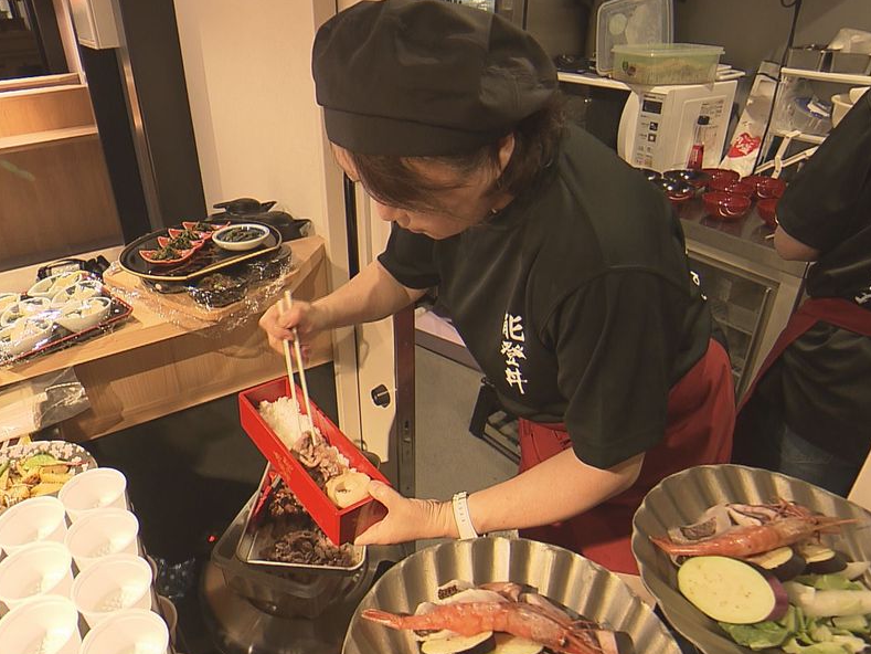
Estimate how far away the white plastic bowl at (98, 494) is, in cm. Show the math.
Endpoints: (58, 499), (127, 485)
Physical size ≈ 12.5 cm
Size in the image = √((127 − 58)² + (499 − 485)²) = 70 px
Focal length ≈ 620 px
Depth = focal length × physical size ÷ size in the image = 620 × 12.5 ÷ 70 = 110.7 cm
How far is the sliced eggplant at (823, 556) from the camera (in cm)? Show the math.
Endpoints: (803, 558), (847, 558)
Physical size ≈ 4.9 cm
Size in the image = 847 − 803 = 44 px
Depth = focal length × physical size ÷ size in the image = 620 × 4.9 ÷ 44 = 69.0 cm
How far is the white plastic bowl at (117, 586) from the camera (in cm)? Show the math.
Endpoints: (71, 597), (153, 574)
Physical size ≈ 12.8 cm
Size in the image = √((153 − 71)² + (597 − 574)²) = 85 px
Depth = focal length × physical size ÷ size in the image = 620 × 12.8 ÷ 85 = 93.4 cm
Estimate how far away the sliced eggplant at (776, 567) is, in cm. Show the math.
Endpoints: (751, 565), (799, 552)
Physical size ≈ 5.3 cm
Size in the image = √((799 − 751)² + (565 − 552)²) = 50 px
Depth = focal length × physical size ÷ size in the image = 620 × 5.3 ÷ 50 = 65.7 cm
